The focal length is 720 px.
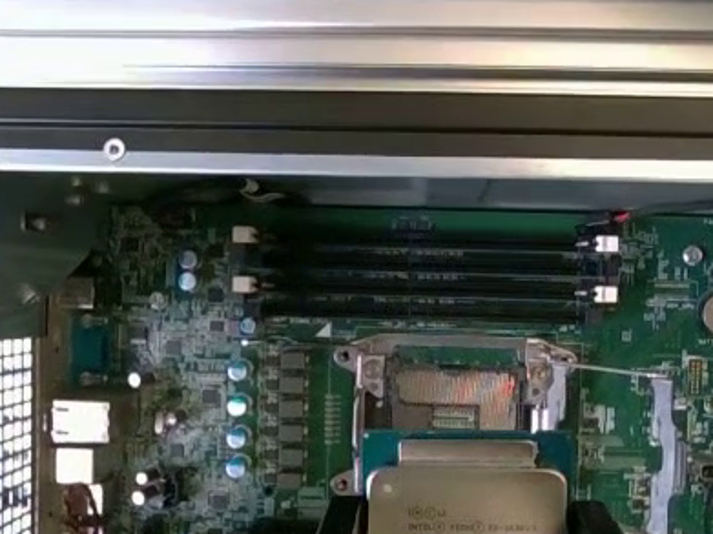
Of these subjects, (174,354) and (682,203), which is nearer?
(682,203)

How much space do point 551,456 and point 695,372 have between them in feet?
0.602

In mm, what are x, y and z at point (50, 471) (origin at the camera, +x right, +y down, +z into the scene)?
(-122, 82, 291)

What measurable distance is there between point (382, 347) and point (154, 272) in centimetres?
10.5

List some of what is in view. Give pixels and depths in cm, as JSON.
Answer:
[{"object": "socket", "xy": [462, 396], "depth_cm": 29.8}]

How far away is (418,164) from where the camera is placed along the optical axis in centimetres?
15.6

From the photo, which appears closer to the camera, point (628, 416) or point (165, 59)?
point (628, 416)

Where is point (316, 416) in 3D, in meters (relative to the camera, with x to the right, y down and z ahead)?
(-0.017, 0.064, 0.308)

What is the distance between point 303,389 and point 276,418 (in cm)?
1.9

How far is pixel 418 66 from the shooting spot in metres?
0.330

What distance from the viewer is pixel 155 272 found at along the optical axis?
1.051 feet

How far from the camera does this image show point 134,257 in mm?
322

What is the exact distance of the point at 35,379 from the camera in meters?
0.286

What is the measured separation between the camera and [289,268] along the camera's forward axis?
0.310m

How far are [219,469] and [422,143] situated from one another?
20.8cm

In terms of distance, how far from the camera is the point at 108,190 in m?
0.274

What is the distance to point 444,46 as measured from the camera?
0.330 m
